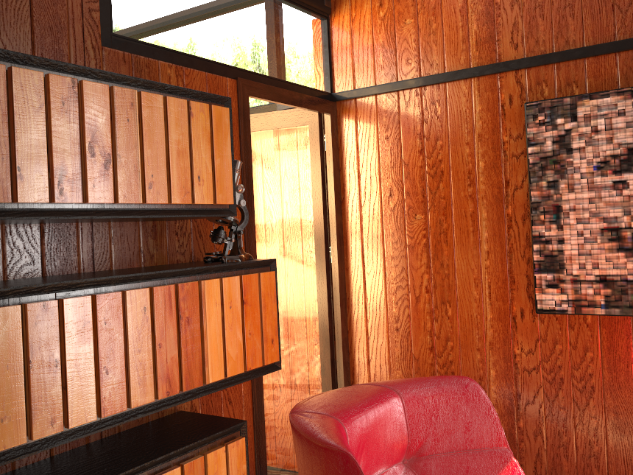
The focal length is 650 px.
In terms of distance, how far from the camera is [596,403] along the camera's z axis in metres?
2.61

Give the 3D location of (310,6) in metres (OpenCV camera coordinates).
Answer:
(-0.03, -1.10, 3.10)

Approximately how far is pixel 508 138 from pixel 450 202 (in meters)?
0.38

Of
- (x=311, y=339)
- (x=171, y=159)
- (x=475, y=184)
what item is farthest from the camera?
(x=311, y=339)

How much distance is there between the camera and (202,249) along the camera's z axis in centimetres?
243

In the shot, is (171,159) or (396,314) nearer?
(171,159)

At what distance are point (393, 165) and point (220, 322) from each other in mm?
1375

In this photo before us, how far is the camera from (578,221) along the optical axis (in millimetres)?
2568

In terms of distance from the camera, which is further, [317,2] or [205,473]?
[317,2]

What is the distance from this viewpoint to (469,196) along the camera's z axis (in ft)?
9.42

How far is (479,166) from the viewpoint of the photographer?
9.31 feet

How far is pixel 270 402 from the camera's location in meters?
3.39

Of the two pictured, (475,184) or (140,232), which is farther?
(475,184)

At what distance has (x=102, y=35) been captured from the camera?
2.09 meters

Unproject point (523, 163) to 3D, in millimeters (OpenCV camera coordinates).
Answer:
(873, -310, 2732)

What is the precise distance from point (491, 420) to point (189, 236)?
4.34 feet

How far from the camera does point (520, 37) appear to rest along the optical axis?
2719 mm

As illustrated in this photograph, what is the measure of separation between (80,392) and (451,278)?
1.78 m

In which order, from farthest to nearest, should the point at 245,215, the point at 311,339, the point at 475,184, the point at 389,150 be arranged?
the point at 311,339 > the point at 389,150 > the point at 475,184 > the point at 245,215

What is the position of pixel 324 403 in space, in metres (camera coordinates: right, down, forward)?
(0.02, 0.33, 1.30)

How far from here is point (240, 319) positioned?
6.91ft

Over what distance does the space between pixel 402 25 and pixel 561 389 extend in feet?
5.77

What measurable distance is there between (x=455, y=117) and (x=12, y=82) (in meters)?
1.93
